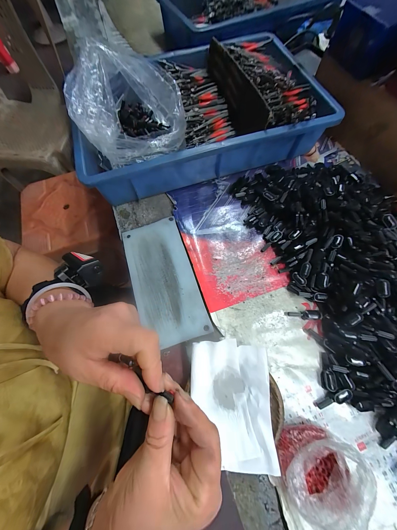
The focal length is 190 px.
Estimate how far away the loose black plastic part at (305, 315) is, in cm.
27.8
